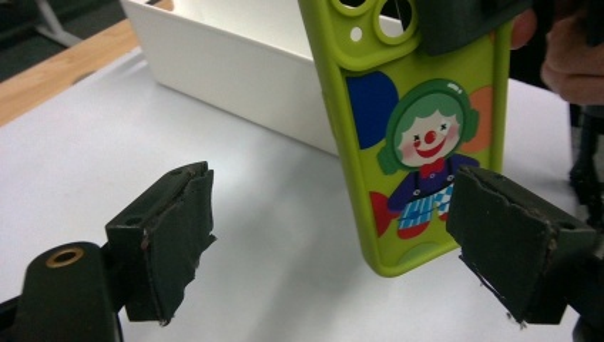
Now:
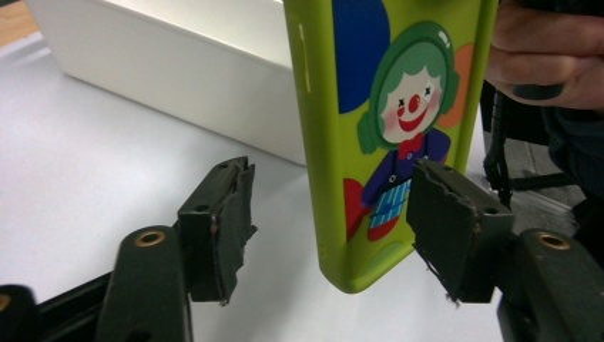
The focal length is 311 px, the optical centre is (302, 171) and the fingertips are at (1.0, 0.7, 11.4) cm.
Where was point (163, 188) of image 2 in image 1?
[224, 182]
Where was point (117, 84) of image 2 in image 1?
[198, 91]
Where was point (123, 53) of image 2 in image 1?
[204, 63]
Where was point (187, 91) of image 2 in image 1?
[257, 96]
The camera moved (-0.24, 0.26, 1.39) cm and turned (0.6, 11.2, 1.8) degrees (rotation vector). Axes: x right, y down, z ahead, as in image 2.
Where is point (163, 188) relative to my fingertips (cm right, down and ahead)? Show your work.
Match in image 1: (224, 182)
Lens distortion: small
Without the rotation = (224, 182) rotated by (-0.6, -11.2, -1.8) degrees = (156, 190)
Shift in x = 156 - 163 = -7 px, too small to triangulate
Depth by eye ≈ 23.5 cm
Right of the camera = (x - centre x) · depth / focal length = (163 - 302) · 23.5 / 311 = -10.5 cm
Down from the camera = (y - centre y) · depth / focal length = (188 - 171) · 23.5 / 311 = 1.3 cm
Offset = (right, down, depth) - fingertips = (-10.5, 1.3, 23.5) - (1.0, 0.7, 11.4) = (-11.5, 0.6, 12.1) cm
Would the fingertips close on that exact spot? no
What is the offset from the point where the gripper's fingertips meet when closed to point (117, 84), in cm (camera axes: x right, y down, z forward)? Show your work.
Match in image 1: (198, 91)
Lens distortion: small
Without the rotation = (198, 91) rotated by (-0.6, -11.2, -1.8) degrees = (122, 92)
Shift in y = 92 - 84 = 8 px, too small to triangulate
Depth by eye ≈ 27.2 cm
Right of the camera ≈ -16.3 cm
Down from the camera ≈ -7.7 cm
Offset = (right, down, depth) - fingertips = (-16.3, -7.7, 27.2) - (1.0, 0.7, 11.4) = (-17.3, -8.4, 15.8) cm
Would the fingertips close on that exact spot? no
